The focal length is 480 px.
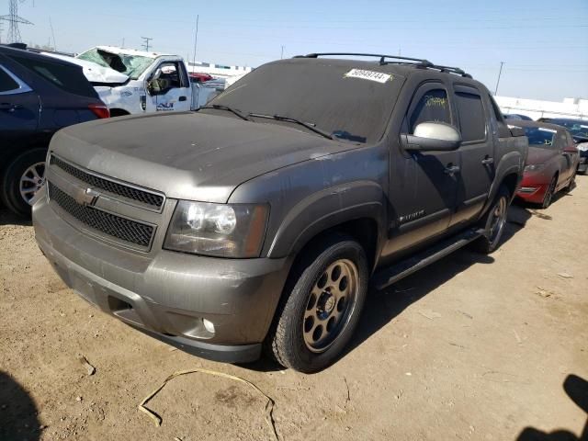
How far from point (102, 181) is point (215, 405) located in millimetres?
1328

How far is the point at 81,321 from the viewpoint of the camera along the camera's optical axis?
3162mm

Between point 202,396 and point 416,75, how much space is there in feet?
8.69

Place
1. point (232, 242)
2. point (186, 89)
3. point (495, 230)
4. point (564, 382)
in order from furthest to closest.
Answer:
point (186, 89), point (495, 230), point (564, 382), point (232, 242)

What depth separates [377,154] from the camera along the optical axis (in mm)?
3010

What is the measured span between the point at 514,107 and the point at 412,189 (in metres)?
53.1

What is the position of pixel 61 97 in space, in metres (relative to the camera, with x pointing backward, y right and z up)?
(-4.95, -2.41, 1.27)

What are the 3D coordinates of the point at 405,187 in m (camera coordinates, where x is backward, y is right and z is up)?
(-3.26, 0.76, 0.22)

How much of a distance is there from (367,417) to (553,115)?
4774 centimetres

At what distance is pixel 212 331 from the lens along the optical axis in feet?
7.63

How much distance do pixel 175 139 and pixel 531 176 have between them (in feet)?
24.1

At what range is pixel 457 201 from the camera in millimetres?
4031

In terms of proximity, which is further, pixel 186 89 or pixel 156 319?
pixel 186 89

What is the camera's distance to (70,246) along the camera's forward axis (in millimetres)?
2535

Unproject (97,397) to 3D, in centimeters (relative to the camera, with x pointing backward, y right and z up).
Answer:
(-249, -102, -92)

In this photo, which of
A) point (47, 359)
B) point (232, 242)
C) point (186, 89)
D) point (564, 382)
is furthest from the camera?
point (186, 89)

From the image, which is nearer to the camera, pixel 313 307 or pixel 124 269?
pixel 124 269

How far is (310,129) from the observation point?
126 inches

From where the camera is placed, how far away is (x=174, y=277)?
221 cm

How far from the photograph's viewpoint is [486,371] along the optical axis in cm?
323

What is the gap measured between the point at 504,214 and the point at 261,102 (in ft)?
11.7

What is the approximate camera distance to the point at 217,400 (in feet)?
8.48
